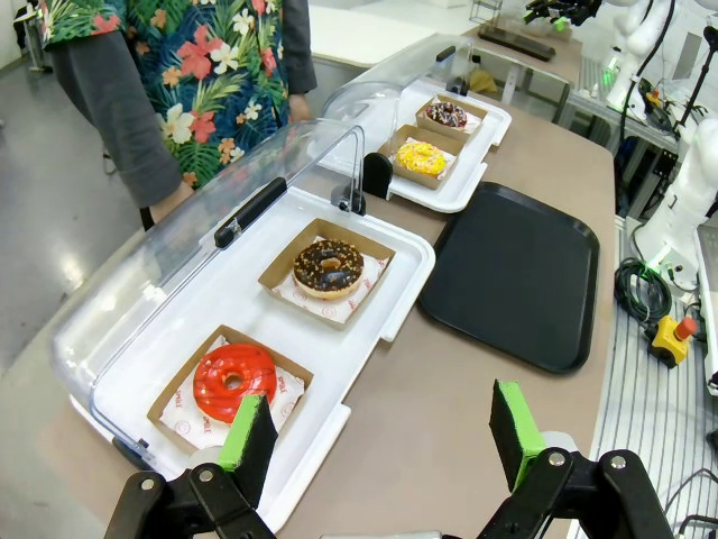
<question>Quick one: depth of the spot at <185, 128> (millimetres)?</question>
<answer>Approx. 567 mm.</answer>
<question>What is the depth value of the spot at <241, 302> (millimetres)?</question>
<answer>Approx. 514 mm.</answer>
<question>Is the spot at <167, 373> located more distant from the camera compared to the spot at <22, 217>?</question>
<answer>No.</answer>
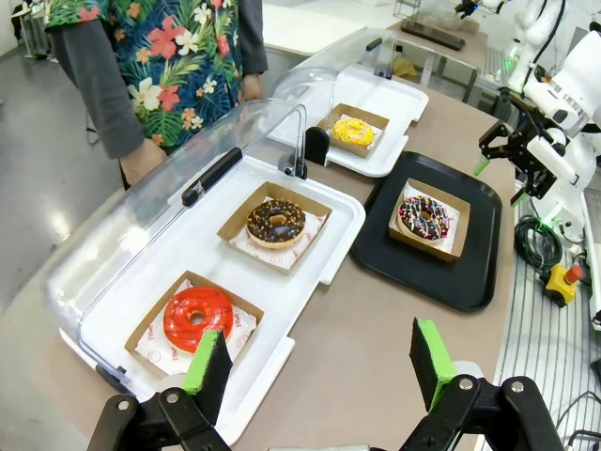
<question>Quick one: depth of the spot at <446, 211> (millimetres)?</question>
<answer>Approx. 609 mm.</answer>
<question>What is the depth value of the spot at <489, 235> (millimetres)?</question>
<answer>Approx. 601 mm.</answer>
<question>Is the spot at <113, 388> located more distant from the camera compared to the spot at <123, 248>?</question>
<answer>Yes.</answer>
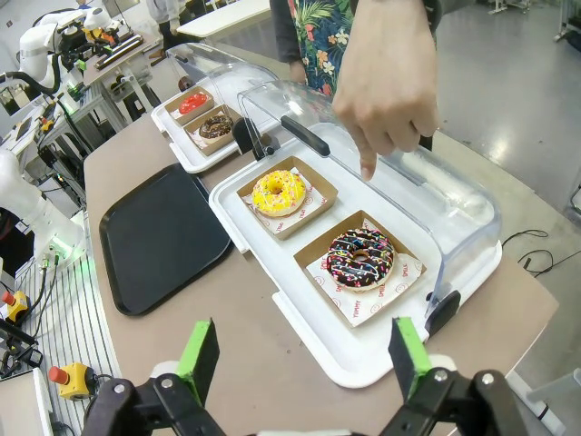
<question>Quick one: depth of the spot at <530, 70> (millimetres)?</question>
<answer>Approx. 1951 mm.</answer>
<question>What is the depth value of the spot at <313, 416> (millimetres)?</question>
<answer>Approx. 356 mm.</answer>
<question>Is the spot at <234, 166> located more distant from the camera compared to the spot at <428, 84>?</question>
<answer>Yes.</answer>
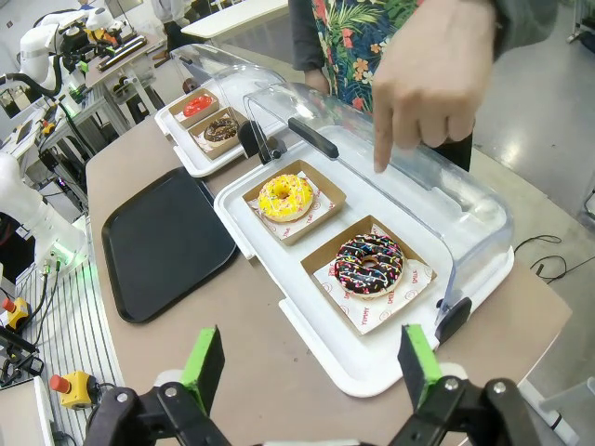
<question>Quick one: depth of the spot at <191, 125> (millimetres)?</question>
<answer>Approx. 861 mm.</answer>
<question>What is the depth value of the spot at <120, 83> (millimetres)?</question>
<answer>Approx. 2488 mm.</answer>
<question>Is the spot at <186, 432> located more distant from the camera compared to the spot at <445, 88>?</question>
<answer>No.</answer>
